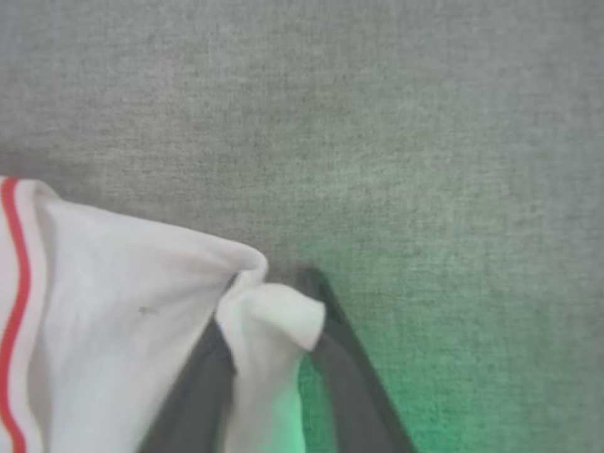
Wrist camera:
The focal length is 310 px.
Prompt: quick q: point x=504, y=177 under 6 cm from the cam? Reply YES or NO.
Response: NO

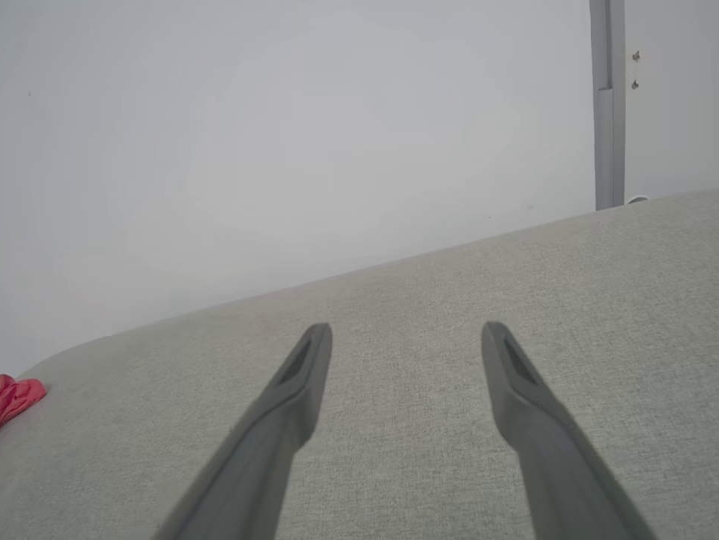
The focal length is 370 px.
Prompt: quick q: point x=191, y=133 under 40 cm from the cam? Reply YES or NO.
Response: NO

